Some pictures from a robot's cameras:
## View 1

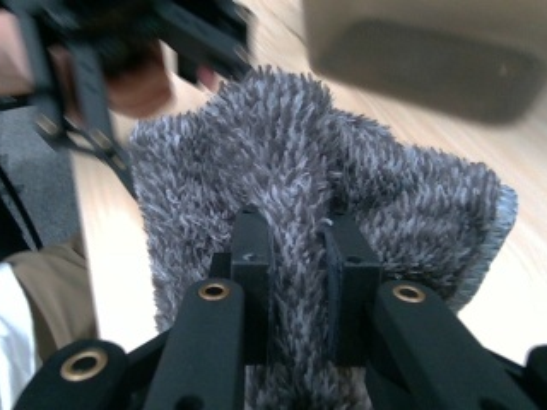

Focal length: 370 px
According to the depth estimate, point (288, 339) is 3 inches from the camera.
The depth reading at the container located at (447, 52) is 11 inches.
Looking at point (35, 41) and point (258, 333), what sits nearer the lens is point (258, 333).
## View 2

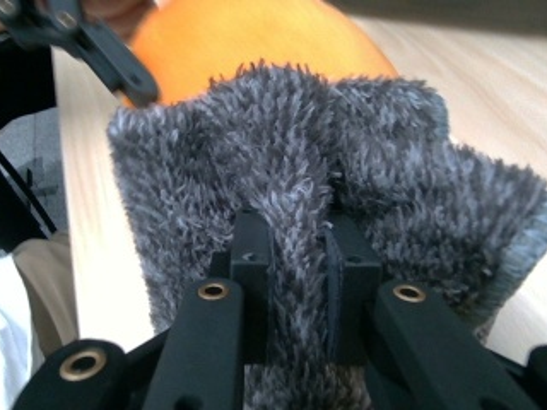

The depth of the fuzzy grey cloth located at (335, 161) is 4 inches.
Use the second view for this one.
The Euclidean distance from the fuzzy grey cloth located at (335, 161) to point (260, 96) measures 1 inch.
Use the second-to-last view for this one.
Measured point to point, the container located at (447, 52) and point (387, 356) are 11 inches apart.
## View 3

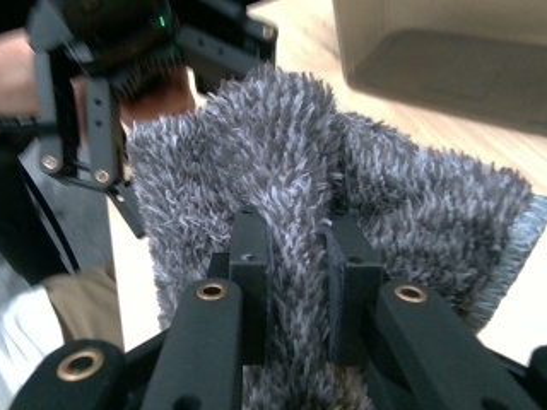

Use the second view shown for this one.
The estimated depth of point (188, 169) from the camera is 4 inches.
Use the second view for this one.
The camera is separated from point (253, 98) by 3 inches.
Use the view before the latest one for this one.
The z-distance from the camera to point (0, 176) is 16 inches.
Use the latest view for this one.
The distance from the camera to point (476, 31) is 14 inches.
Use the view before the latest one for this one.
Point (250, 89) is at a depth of 3 inches.
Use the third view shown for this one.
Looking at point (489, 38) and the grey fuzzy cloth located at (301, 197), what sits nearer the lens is the grey fuzzy cloth located at (301, 197).
